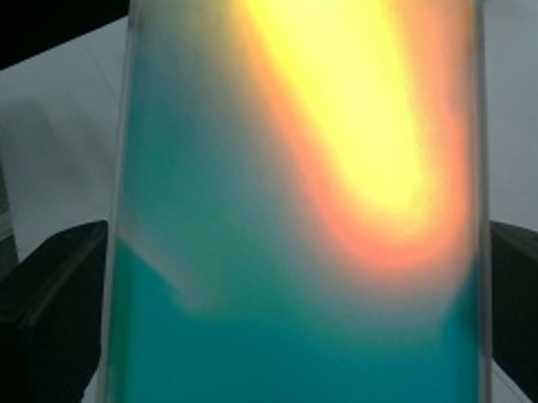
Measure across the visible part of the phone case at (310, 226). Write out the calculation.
True size ≈ 6.5 cm
Edges: (113, 226), (486, 226)
Size in the image = 486 − 113 = 373 px
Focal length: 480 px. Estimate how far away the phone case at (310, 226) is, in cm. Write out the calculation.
Depth = focal length × true size ÷ size in the image = 480 × 6.5 ÷ 373 = 8.4 cm
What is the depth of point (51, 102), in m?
0.43
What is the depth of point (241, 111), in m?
0.09
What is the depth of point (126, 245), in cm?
8.2
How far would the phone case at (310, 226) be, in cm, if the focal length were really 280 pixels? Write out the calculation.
Depth = focal length × true size ÷ size in the image = 280 × 6.5 ÷ 373 = 4.9 cm
